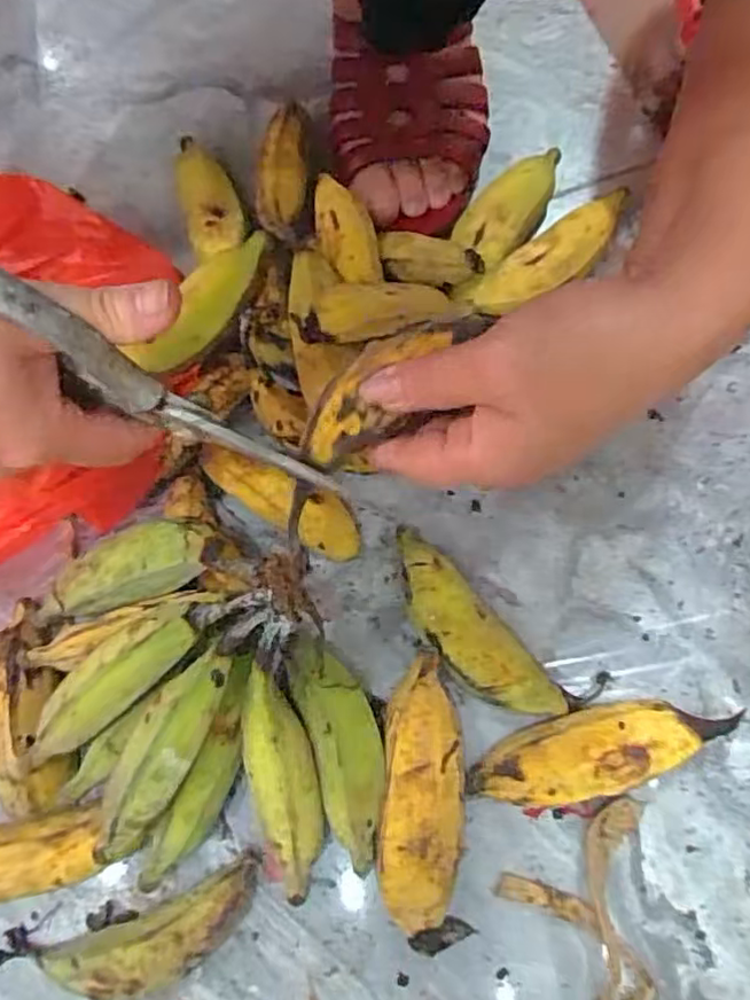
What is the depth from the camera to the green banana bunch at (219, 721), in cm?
32.7
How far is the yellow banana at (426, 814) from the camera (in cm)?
33.3
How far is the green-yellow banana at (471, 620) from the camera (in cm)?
35.7
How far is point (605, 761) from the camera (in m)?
0.323
